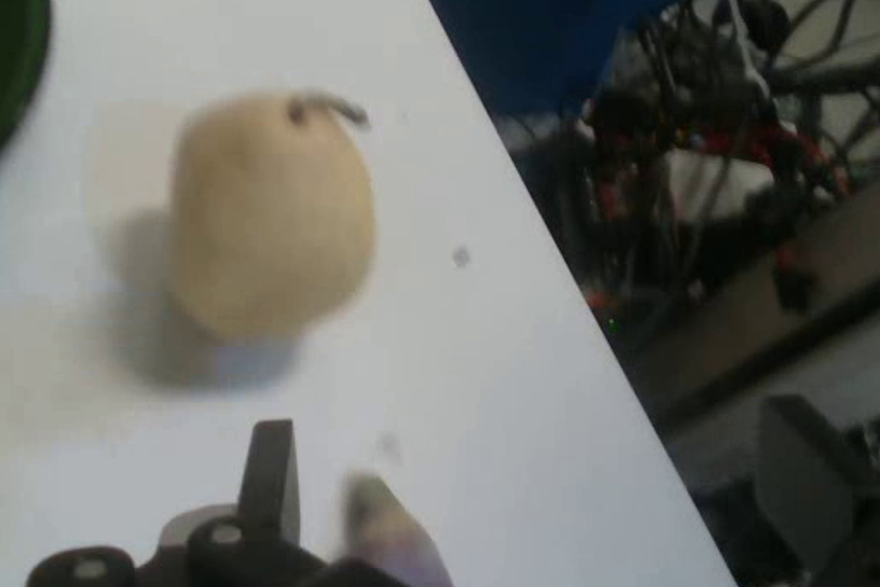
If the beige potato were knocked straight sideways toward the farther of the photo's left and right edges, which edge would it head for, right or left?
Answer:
right
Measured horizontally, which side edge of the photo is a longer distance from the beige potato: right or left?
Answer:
right
